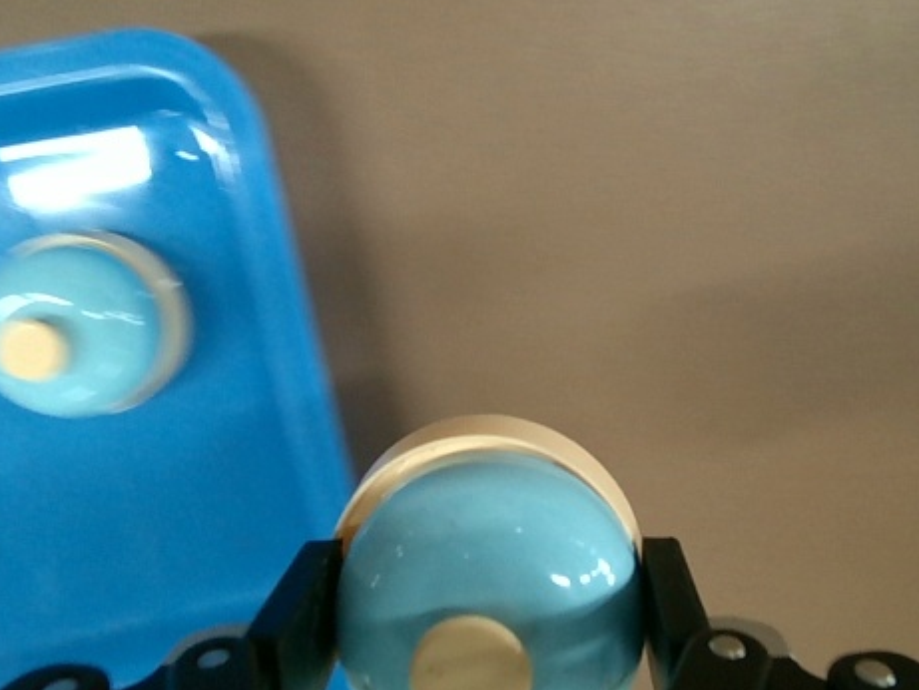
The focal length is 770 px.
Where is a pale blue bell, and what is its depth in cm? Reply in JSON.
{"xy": [489, 609], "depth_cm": 12.3}
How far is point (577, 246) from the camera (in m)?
0.28
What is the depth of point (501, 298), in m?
0.28
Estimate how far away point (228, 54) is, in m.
0.26
